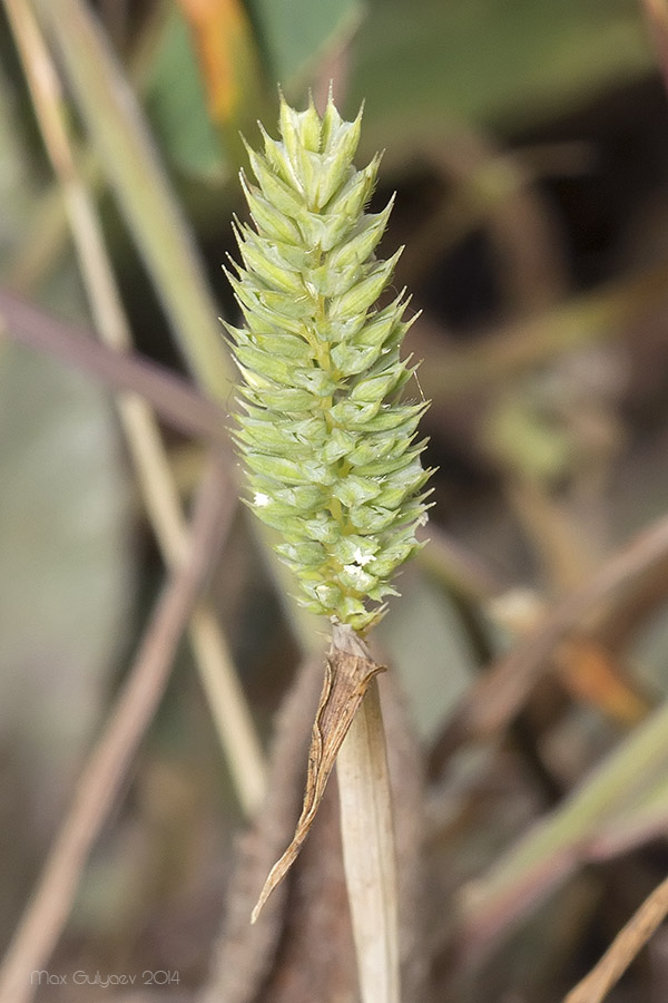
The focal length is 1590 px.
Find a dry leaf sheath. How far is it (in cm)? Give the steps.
Pixel: (325, 747)
Edges: (254, 921), (356, 655)
Span in the image = √((356 − 254)² + (921 − 655)²) = 285 px
True span ≈ 1.2 cm
Distance from the camera = focal length × true span / span in the image = 1590 × 1.2 / 285 = 6.7 cm
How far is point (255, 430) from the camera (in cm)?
6.5
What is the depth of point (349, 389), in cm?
6.4
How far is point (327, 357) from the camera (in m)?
0.063
